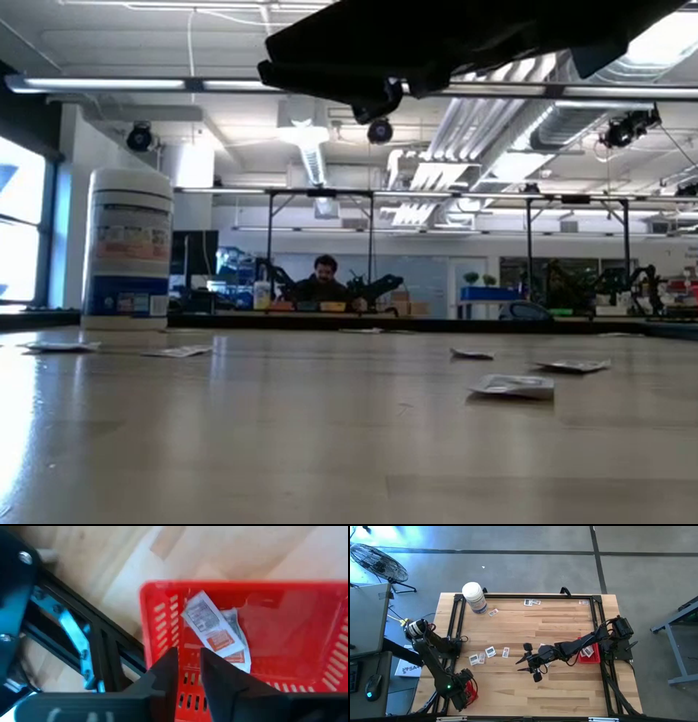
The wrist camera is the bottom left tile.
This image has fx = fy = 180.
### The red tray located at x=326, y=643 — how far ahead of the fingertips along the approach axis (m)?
0.036 metres

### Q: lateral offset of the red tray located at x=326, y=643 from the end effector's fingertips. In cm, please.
Right 11.6 centimetres

